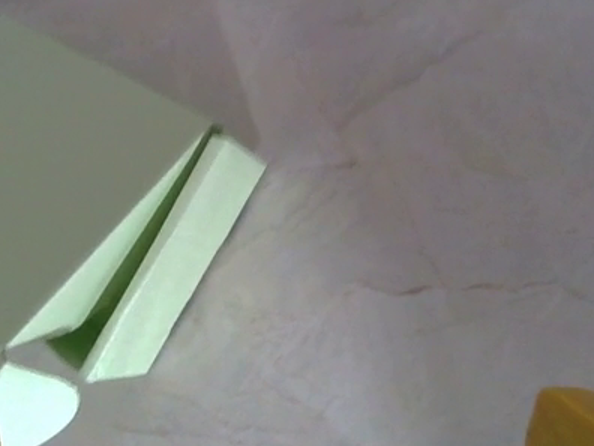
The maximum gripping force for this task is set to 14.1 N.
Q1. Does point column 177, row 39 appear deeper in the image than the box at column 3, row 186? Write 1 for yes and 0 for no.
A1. 1

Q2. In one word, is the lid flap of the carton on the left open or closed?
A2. Open

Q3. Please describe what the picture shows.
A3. The picture shows part of a pale box with its end flaps open at the left, on a veined, marble-like surface, with a yellow-orange object partly visible in the lower right corner.

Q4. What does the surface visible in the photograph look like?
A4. It is a pale, greyish-pink surface with a marble-like pattern of veins.

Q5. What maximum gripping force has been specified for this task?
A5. The maximum gripping force specified is 14.1 N.

